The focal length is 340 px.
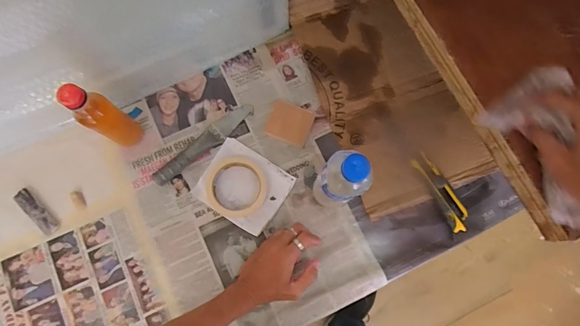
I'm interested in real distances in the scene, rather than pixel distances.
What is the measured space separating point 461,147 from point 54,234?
2.277ft

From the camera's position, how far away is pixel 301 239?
1.681 feet

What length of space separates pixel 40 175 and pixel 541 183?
714mm

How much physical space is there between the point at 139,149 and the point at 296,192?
0.282 metres

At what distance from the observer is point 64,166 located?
0.589 metres

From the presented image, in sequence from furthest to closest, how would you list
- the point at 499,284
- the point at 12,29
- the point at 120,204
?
the point at 499,284 > the point at 120,204 > the point at 12,29

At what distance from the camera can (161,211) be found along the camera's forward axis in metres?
0.570

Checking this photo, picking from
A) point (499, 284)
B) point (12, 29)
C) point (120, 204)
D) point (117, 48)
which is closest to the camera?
point (12, 29)

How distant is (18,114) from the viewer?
1.716ft

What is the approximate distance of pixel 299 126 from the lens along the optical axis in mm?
598

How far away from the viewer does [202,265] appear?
0.551m

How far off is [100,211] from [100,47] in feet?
0.863

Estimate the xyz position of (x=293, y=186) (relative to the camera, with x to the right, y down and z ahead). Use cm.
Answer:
(0.5, 3.9, 57.8)

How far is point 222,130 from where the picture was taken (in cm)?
60.0

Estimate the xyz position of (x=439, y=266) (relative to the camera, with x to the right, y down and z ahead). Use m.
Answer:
(0.553, 0.384, 1.268)

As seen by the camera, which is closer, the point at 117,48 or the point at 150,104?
the point at 117,48

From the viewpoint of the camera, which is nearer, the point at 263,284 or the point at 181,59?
the point at 263,284

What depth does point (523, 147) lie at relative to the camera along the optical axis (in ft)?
1.129

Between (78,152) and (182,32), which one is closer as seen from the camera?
(182,32)

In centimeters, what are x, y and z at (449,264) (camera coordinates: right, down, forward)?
(59.9, 38.0, 128.2)

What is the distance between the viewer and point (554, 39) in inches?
15.23

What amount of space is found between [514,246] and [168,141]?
4.597ft

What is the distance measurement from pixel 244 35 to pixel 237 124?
0.524ft
